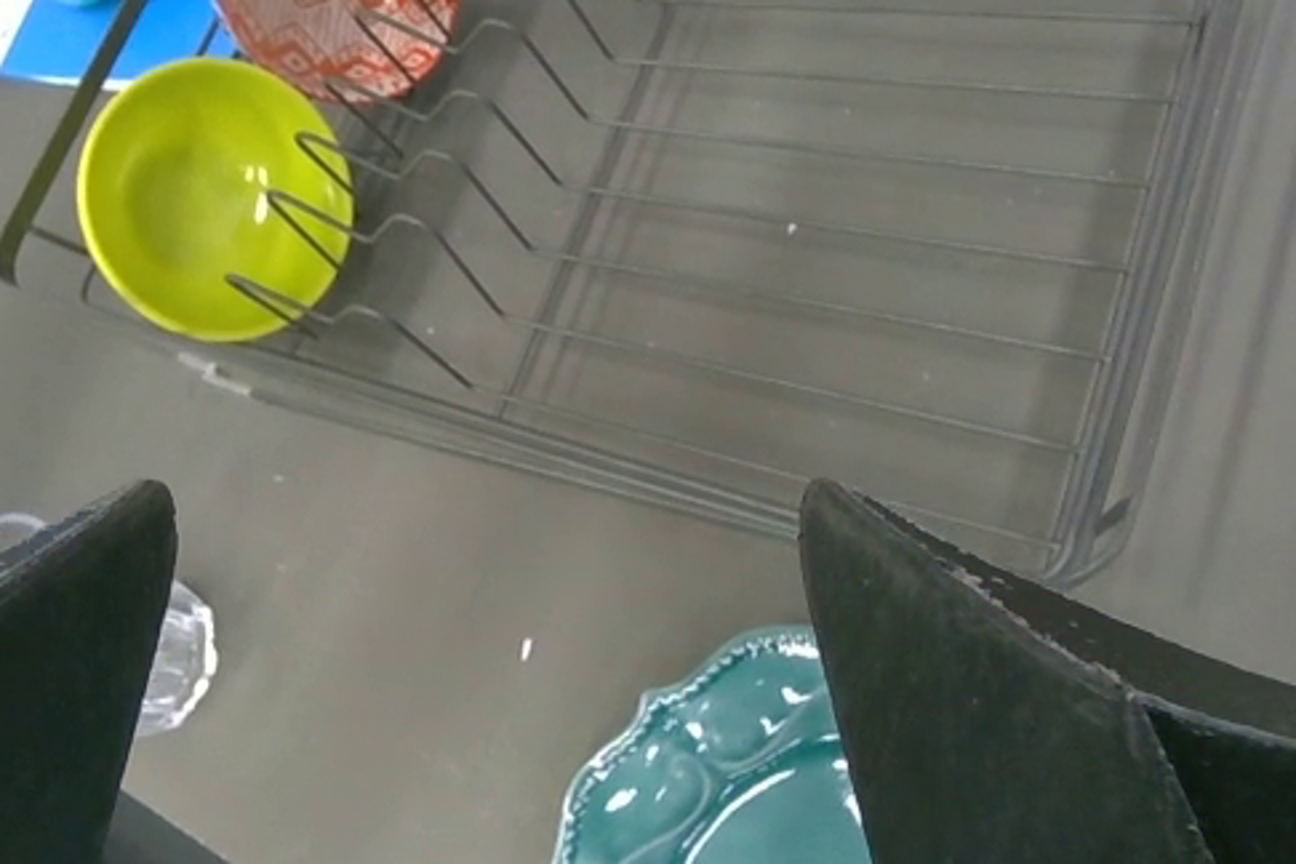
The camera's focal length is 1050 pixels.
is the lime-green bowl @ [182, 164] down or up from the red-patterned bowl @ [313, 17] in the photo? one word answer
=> down
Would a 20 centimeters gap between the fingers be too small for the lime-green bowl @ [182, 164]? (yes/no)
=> No
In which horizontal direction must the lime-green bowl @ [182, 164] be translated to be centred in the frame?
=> right
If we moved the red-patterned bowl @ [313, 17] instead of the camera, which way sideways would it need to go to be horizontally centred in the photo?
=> right
